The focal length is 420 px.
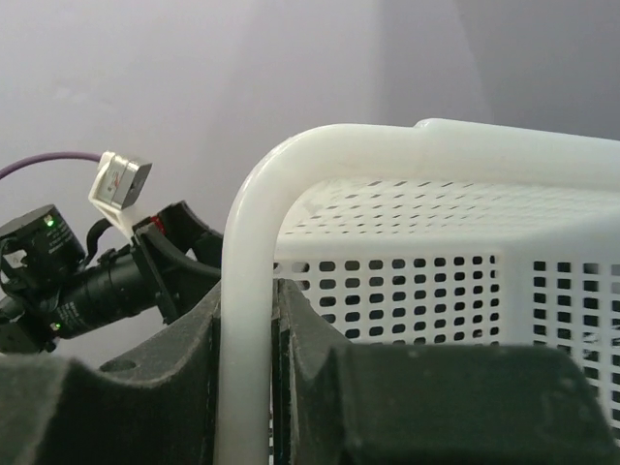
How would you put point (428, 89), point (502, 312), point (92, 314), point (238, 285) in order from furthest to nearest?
1. point (428, 89)
2. point (92, 314)
3. point (502, 312)
4. point (238, 285)

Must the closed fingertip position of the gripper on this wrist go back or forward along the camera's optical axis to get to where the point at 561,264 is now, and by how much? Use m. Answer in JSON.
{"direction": "forward", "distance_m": 0.103}

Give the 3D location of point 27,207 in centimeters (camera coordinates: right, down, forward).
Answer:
(-49.0, -4.3, 68.7)

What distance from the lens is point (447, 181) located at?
13.2 cm

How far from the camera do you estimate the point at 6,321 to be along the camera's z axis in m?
0.361

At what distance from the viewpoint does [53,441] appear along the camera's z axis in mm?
32

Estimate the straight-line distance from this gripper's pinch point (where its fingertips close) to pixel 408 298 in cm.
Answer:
12.1

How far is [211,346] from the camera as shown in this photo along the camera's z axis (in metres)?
0.098

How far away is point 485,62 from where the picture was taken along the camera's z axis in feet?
2.624

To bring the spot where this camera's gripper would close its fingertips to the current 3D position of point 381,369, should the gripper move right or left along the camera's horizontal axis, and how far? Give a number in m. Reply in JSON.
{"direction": "right", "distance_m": 0.026}

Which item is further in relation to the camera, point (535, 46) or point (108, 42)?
point (535, 46)

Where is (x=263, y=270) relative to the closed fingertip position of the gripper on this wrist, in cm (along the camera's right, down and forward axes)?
(0.8, -0.9, -3.6)

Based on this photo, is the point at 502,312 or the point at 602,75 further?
the point at 602,75

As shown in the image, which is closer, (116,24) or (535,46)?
(116,24)

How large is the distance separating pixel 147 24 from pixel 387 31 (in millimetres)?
408

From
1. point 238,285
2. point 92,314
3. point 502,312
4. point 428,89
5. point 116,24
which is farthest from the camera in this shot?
point 428,89

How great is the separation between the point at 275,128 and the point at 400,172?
65.3 centimetres

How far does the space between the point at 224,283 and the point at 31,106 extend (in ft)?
2.366

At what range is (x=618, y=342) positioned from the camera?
0.244 metres

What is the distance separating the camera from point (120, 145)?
0.696 meters

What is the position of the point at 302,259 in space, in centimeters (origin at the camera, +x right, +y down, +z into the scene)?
(-0.4, 1.4, 22.0)

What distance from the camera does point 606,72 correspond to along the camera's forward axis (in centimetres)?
65.1

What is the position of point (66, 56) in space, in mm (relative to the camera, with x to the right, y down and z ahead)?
(-391, -282, 641)

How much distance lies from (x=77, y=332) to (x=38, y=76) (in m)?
0.489

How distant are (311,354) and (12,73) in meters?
0.779

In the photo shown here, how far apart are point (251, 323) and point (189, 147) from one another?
0.663 metres

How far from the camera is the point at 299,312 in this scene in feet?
0.344
